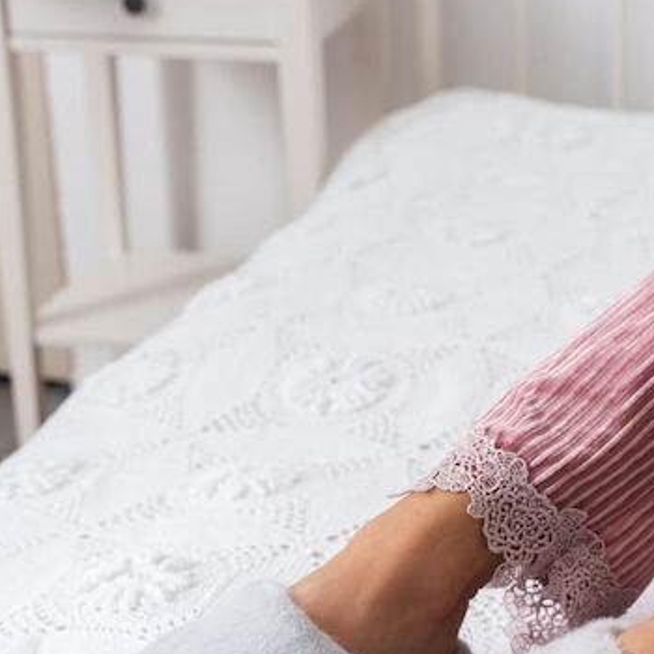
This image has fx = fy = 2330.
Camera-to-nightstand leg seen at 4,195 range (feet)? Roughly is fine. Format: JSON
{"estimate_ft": 9}
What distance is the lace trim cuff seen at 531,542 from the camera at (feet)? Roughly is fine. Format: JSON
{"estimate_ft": 5}
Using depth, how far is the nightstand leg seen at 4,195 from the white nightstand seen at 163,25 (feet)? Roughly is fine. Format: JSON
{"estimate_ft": 1}
